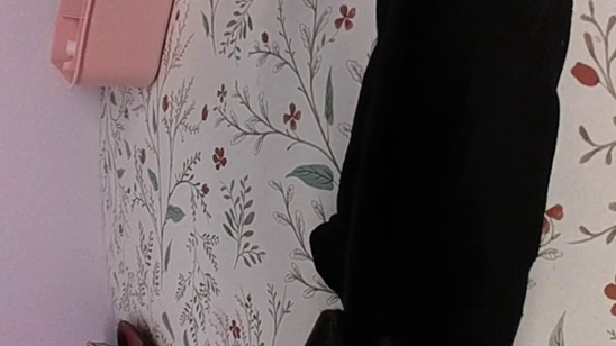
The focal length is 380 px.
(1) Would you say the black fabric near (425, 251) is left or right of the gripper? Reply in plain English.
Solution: From the hand's current position, the black fabric near (425, 251) is to the right.
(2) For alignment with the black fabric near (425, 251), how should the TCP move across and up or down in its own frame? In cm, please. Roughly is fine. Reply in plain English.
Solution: To center the black fabric near (425, 251) on the tool axis, the gripper moves 3 cm right and 2 cm down.
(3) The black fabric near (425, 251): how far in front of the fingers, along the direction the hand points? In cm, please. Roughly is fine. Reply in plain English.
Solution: The remaining forward travel before the fingers are even with the black fabric near (425, 251) is 5 cm.
